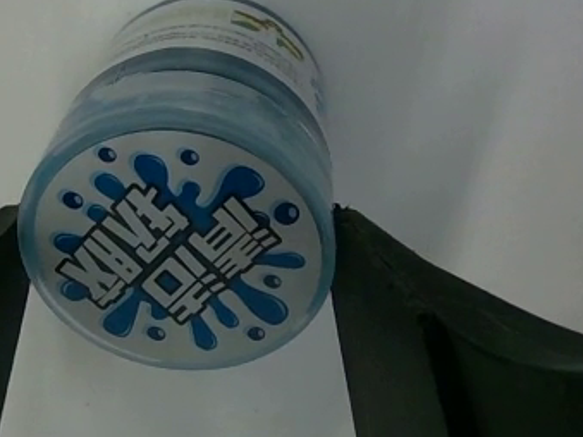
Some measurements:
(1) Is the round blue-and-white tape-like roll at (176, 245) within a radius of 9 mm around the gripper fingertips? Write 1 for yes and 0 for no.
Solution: 0
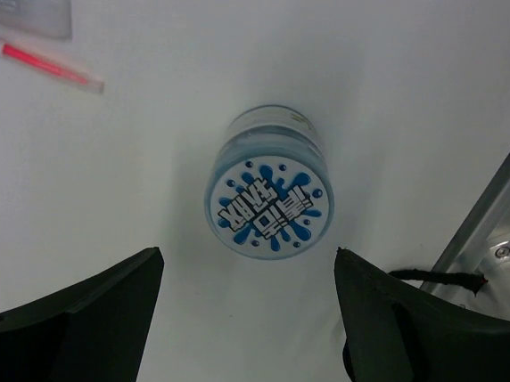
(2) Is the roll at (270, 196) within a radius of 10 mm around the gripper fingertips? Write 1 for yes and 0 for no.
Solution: 0
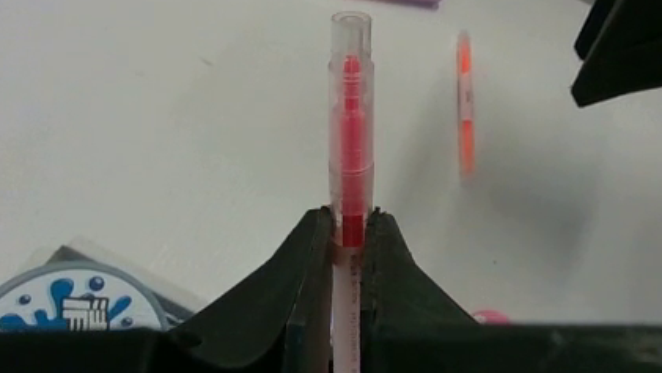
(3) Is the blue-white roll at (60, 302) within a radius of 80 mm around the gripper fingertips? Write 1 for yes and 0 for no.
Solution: 0
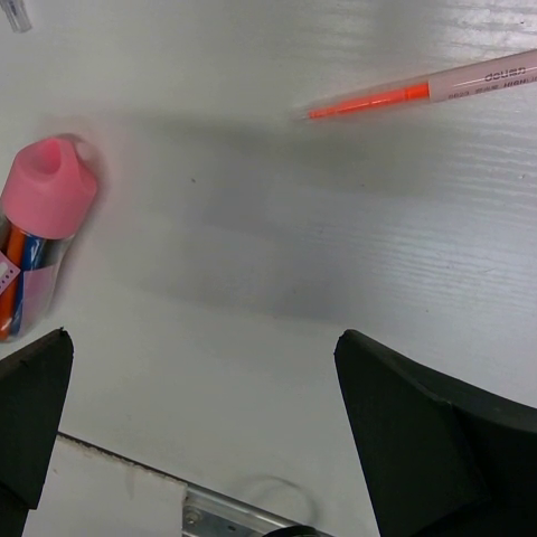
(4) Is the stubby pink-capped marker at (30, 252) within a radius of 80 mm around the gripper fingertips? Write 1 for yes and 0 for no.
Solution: 0
